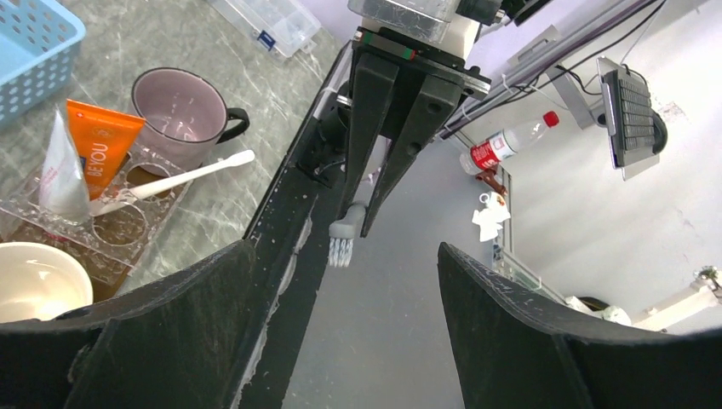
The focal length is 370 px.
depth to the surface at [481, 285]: 9.7 centimetres.
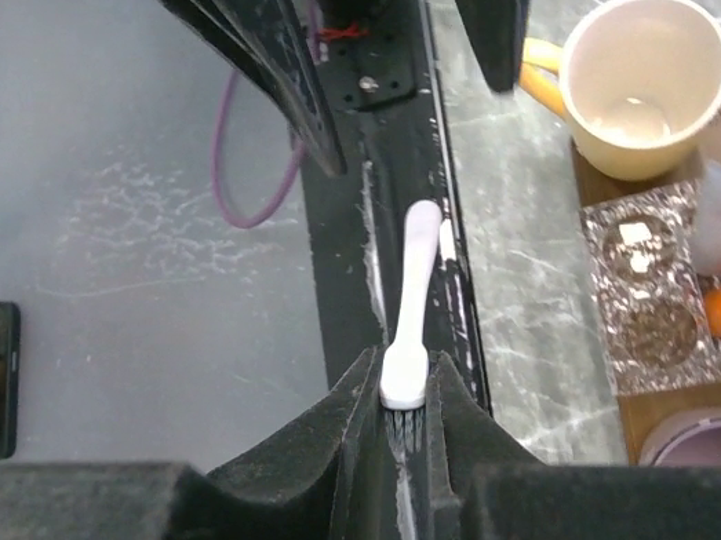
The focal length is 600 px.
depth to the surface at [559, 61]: 30.7 centimetres.
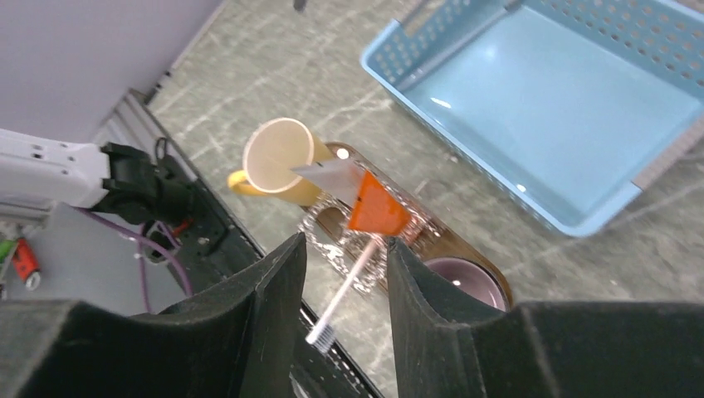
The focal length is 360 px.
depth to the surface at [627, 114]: 37.1 centimetres.
